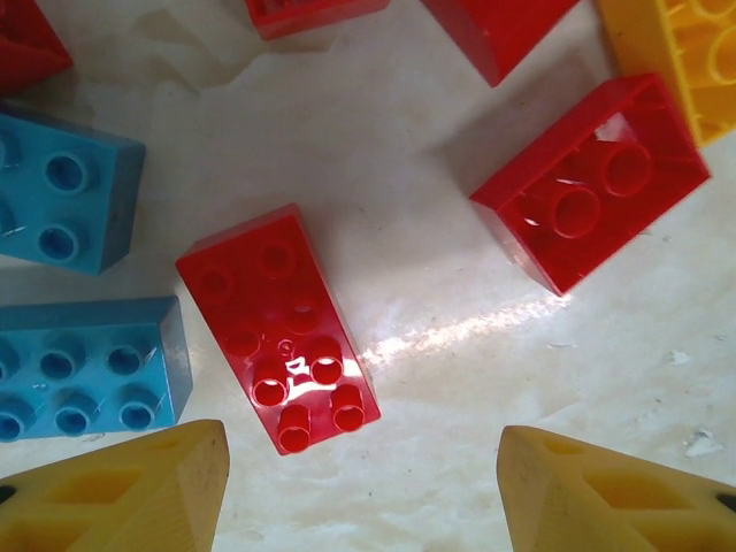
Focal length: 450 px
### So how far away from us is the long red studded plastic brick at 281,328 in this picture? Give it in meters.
Along the camera's viewing axis, the long red studded plastic brick at 281,328 is 0.118 m out.

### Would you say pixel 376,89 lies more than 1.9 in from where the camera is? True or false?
true

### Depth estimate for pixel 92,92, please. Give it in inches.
From the viewpoint of this photo, pixel 92,92 is 4.4 in away.

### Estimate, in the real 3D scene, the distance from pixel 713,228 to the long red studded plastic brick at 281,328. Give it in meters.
Straight-line distance, pixel 713,228 to the long red studded plastic brick at 281,328: 0.139 m.

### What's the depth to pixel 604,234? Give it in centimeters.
The estimated depth of pixel 604,234 from the camera is 11.7 cm.

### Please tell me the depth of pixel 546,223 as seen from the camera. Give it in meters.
From where the picture was taken, pixel 546,223 is about 0.114 m away.

